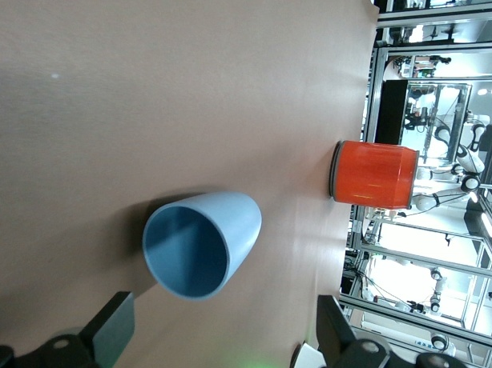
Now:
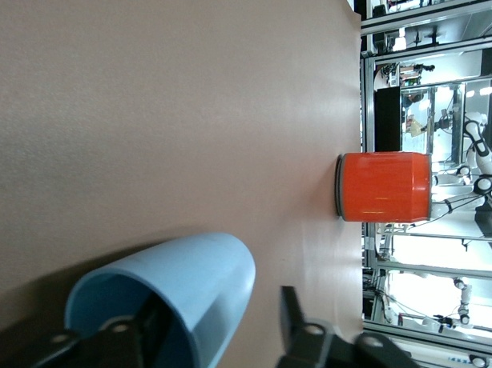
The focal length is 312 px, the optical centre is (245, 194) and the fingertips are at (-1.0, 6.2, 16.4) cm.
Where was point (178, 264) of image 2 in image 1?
[219, 208]
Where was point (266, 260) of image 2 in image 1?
[265, 223]
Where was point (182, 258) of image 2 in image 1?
[220, 204]
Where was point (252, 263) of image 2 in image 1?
[260, 218]
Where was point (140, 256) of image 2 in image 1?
[196, 199]
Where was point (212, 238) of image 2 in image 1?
[237, 195]
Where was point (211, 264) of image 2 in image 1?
[238, 210]
